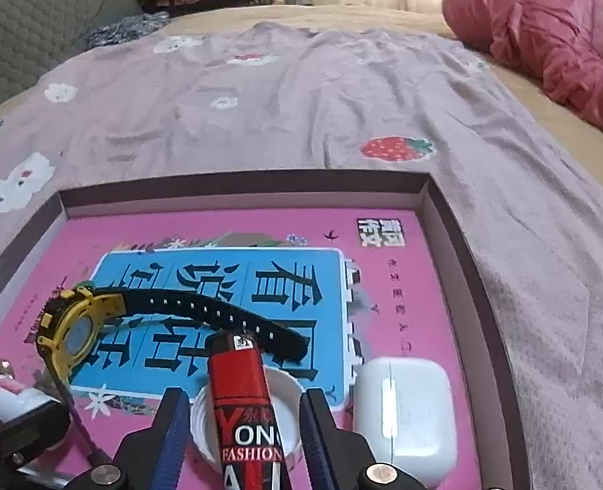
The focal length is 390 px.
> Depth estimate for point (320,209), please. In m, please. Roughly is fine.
0.29 m, roughly.
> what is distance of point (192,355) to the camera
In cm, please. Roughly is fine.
I'd say 19 cm.
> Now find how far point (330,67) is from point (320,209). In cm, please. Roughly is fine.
Roughly 39 cm in a straight line.
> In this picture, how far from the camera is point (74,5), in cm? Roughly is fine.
Close to 101 cm.
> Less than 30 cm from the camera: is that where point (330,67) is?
no
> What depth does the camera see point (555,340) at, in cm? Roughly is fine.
Its depth is about 19 cm.
